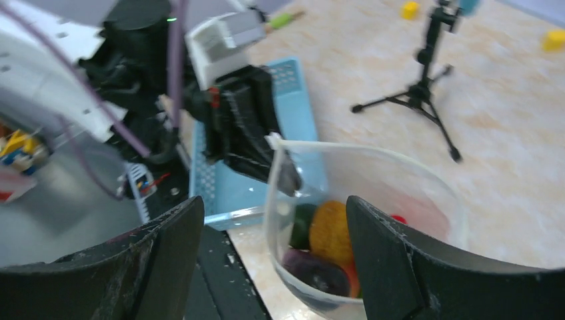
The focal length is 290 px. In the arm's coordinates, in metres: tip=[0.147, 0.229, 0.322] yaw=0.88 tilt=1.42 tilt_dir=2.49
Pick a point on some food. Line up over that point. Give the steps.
Food: pixel (330, 241)
Spot straight below the gripper: (311, 258)
Error right in the picture ≈ 0.016 m
Error up in the picture ≈ 0.023 m
Picture right, in the arm's axes = (cos(yaw), sin(yaw)) = (cos(0.88), sin(0.88)) = (0.637, 0.771)
Picture up, in the arm's axes = (-sin(yaw), cos(yaw)) = (-0.771, 0.637)
Move = error right * picture right + error up * picture up = 0.016 * (0.637, 0.771) + 0.023 * (-0.771, 0.637) = (-0.008, 0.027) m
Goal = tip + move = (0.147, 0.229) + (-0.008, 0.027) = (0.139, 0.256) m
Distance to move = sqrt((-0.008)^2 + 0.027^2) = 0.028 m
Lined up already (within 0.02 m)? 0.028 >= 0.02, so no
